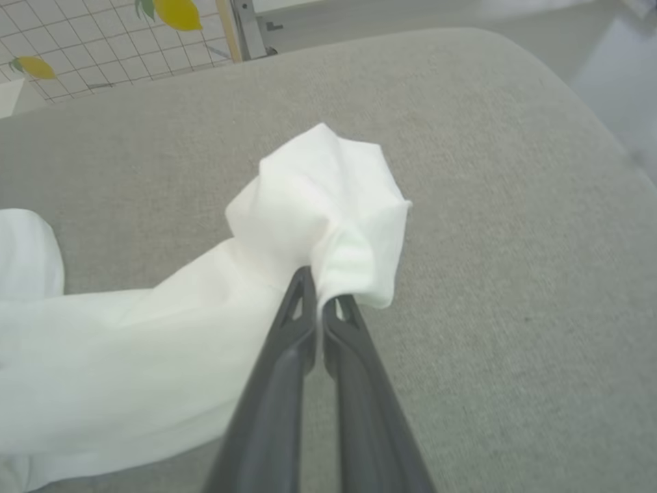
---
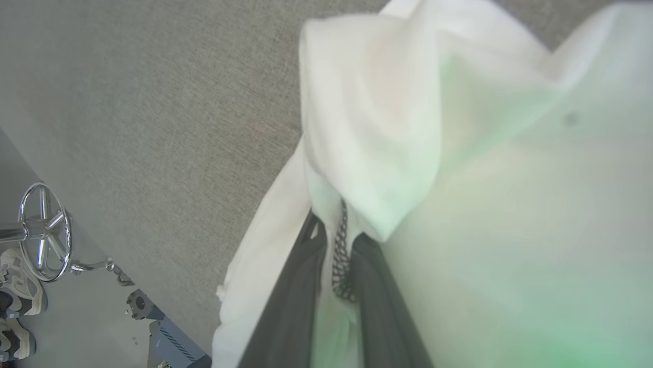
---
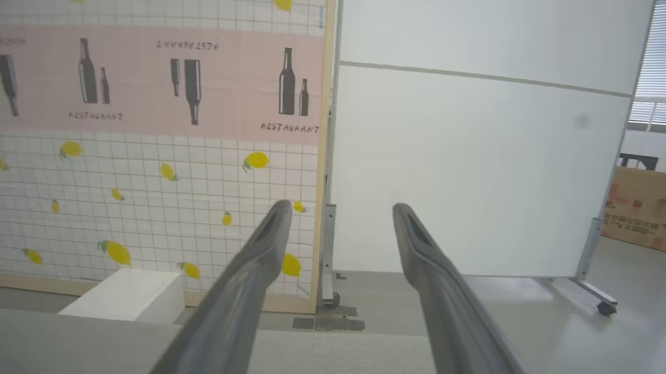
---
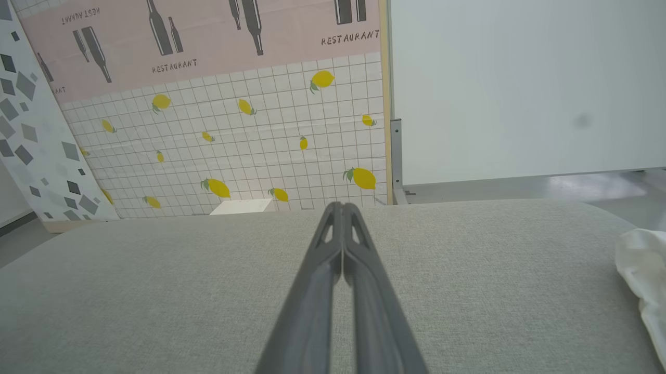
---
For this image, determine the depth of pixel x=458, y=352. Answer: That's 20.2 cm.
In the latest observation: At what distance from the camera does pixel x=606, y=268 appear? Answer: About 26.3 cm.
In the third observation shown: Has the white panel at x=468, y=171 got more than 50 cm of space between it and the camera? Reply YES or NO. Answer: YES
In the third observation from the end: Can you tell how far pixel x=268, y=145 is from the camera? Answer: Close to 12.3 cm.
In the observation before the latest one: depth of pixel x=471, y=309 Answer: Roughly 6.3 cm.
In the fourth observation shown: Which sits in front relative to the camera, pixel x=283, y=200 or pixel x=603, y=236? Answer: The nearer one is pixel x=603, y=236.
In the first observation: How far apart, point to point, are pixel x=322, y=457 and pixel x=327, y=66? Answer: About 29.5 cm apart.
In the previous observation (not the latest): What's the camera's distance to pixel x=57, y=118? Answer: 70.8 cm from the camera.
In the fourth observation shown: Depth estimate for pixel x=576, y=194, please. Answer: It's roughly 98.3 cm from the lens.
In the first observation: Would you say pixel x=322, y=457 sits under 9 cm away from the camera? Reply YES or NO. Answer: NO
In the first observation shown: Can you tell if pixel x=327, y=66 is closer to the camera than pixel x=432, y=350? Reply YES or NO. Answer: NO
